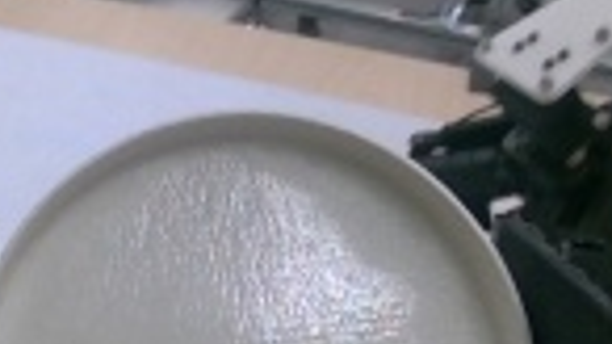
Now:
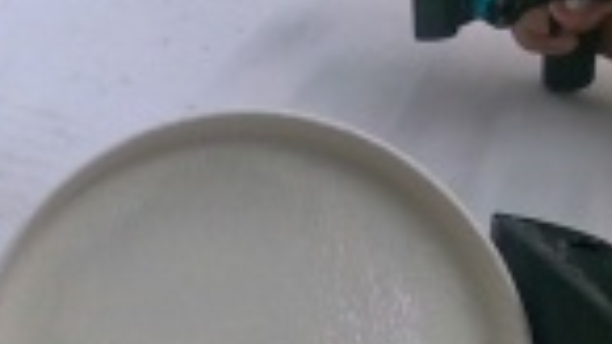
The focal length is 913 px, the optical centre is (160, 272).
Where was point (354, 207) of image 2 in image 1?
moved
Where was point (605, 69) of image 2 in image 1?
out of view
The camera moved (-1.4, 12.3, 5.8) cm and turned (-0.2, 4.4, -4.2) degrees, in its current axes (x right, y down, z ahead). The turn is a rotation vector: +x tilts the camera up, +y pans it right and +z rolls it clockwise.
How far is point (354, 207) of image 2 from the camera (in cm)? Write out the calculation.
In image 1: it moved, so can't triangulate
Depth by eye ≈ 8.1 cm
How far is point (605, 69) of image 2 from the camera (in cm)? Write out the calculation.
In image 1: out of view, so can't triangulate
Depth by eye ≈ 47.2 cm
